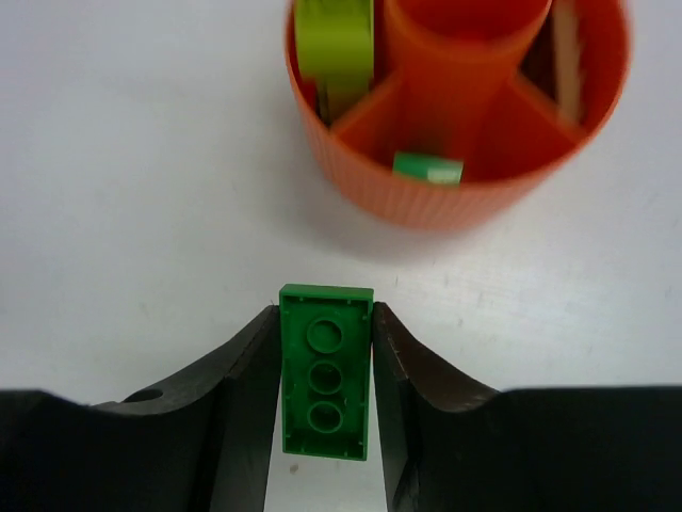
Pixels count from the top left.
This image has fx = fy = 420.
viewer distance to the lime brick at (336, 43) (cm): 15.8
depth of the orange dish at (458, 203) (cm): 16.9
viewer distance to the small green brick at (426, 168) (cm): 20.4
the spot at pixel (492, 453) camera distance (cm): 3.9
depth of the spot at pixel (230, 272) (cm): 24.9
